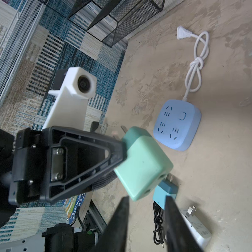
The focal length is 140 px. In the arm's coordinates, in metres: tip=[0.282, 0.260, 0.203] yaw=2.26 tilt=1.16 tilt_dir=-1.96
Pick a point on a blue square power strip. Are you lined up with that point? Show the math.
Blue square power strip: at (177, 124)
Spot straight below the gripper: (241, 205)
Offset right in the picture ≈ -0.073 m
Offset up in the picture ≈ 0.141 m
Picture right, in the arm's axes = (cos(yaw), sin(yaw)) = (cos(2.26), sin(2.26)) = (-0.636, 0.772)
Picture up, in the arm's axes = (-sin(yaw), cos(yaw)) = (-0.772, -0.636)
Move = offset right * picture right + offset up * picture up = -0.073 * (-0.636, 0.772) + 0.141 * (-0.772, -0.636) = (-0.062, -0.146) m
New position = tip + move = (0.282, 0.260) + (-0.062, -0.146) = (0.220, 0.114) m
Distance to move = sqrt((-0.062)^2 + (-0.146)^2) = 0.159 m
Lined up (within 0.02 m)? 0.159 >= 0.02, so no
